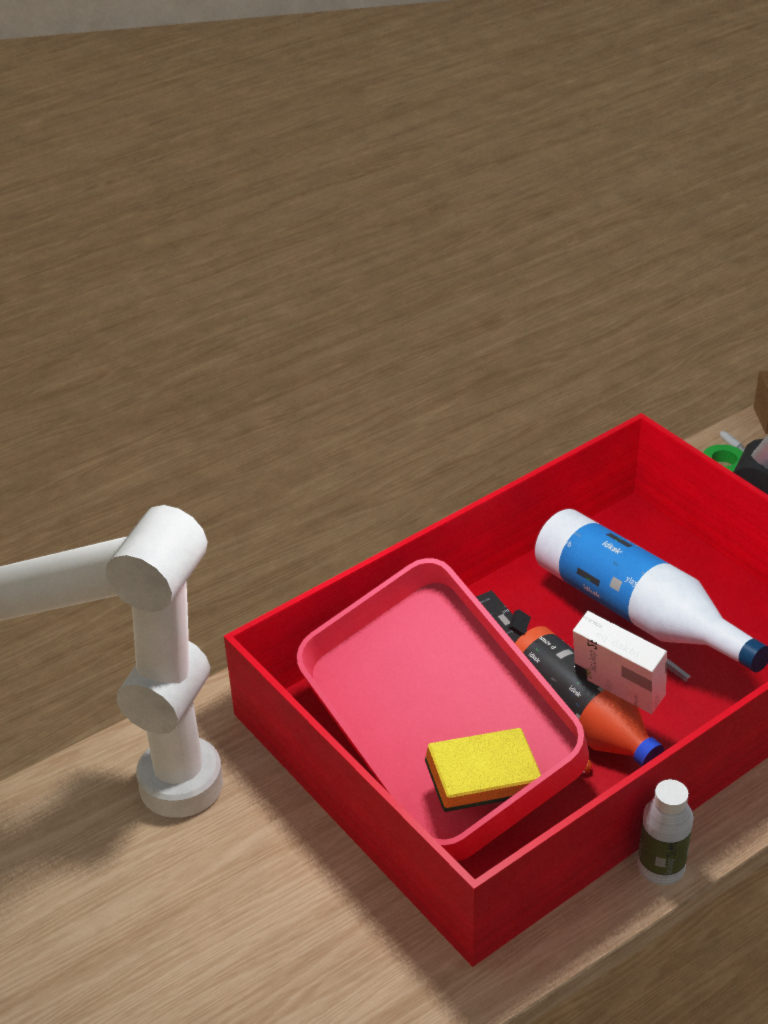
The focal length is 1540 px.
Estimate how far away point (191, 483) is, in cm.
303.3
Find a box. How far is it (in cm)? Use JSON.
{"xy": [620, 662], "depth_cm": 151.9}
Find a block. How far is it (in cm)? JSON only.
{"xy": [519, 622], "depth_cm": 164.5}
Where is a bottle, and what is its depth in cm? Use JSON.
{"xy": [640, 587], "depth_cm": 163.2}
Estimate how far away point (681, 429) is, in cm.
312.2
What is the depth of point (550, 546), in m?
1.729
